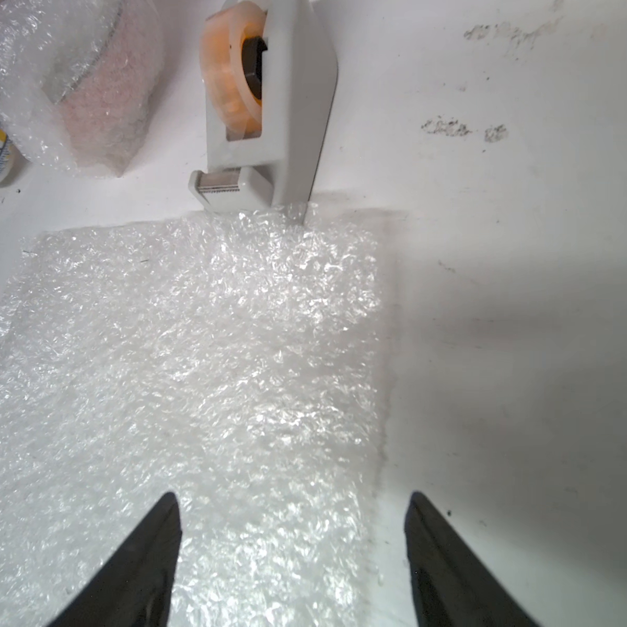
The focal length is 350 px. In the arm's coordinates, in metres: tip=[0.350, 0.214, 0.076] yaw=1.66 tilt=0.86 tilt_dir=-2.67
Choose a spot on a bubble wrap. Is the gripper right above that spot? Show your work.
Bubble wrap: pixel (185, 371)
Going straight down, the gripper lands at: (352, 483)
Offset right in the picture ≈ -0.094 m
Offset up in the picture ≈ 0.051 m
Picture right, in the arm's axes = (cos(yaw), sin(yaw)) = (cos(1.66), sin(1.66)) = (-0.089, 0.996)
Picture up, in the arm's axes = (-sin(yaw), cos(yaw)) = (-0.996, -0.089)
Move = offset right · picture right + offset up · picture up = -0.094 · (-0.089, 0.996) + 0.051 · (-0.996, -0.089) = (-0.042, -0.098) m
Goal = tip + move = (0.350, 0.214) + (-0.042, -0.098) = (0.308, 0.116) m
Length of the move = √((-0.042)² + (-0.098)²) = 0.107 m
Lined up (within 0.02 m)? 0.107 ≥ 0.02, so no
